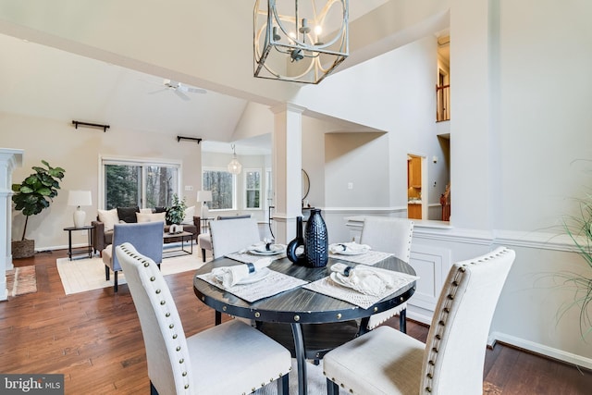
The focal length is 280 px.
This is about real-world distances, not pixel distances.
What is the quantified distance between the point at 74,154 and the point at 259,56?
241 inches

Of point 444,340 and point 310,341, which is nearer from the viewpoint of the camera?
point 444,340

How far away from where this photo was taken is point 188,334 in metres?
2.38

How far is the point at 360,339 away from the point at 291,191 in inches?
96.8

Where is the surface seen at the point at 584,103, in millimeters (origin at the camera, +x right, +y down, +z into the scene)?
(1957, -641, 1930)

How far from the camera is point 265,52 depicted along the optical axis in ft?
5.31

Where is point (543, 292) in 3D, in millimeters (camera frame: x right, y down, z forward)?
(1773, 683, 2035)

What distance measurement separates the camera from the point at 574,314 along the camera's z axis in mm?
1925

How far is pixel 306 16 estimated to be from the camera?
323 cm

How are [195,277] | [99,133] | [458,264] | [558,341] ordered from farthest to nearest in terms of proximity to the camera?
1. [99,133]
2. [558,341]
3. [195,277]
4. [458,264]

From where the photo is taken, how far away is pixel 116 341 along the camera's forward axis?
225cm

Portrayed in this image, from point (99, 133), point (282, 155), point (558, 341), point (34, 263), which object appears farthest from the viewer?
point (99, 133)

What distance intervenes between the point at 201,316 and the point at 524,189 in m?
2.94

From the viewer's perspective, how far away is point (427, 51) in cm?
682

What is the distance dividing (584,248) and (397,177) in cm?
394

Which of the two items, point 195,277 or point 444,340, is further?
point 195,277

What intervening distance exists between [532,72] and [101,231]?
6092mm

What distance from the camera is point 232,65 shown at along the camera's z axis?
2904 millimetres

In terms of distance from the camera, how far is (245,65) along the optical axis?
3.01 meters

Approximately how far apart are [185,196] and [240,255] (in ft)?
20.6

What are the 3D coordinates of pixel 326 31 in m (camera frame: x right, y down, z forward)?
(0.36, -1.93, 3.31)

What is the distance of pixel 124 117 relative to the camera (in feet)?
21.1

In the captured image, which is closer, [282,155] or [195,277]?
[195,277]
